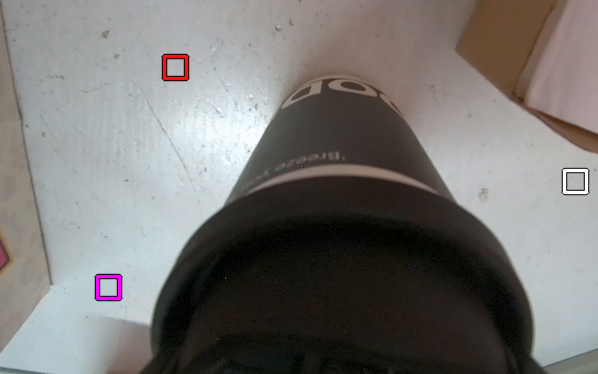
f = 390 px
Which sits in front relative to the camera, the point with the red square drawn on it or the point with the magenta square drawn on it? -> the point with the red square drawn on it
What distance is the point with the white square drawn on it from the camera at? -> about 7.7 in
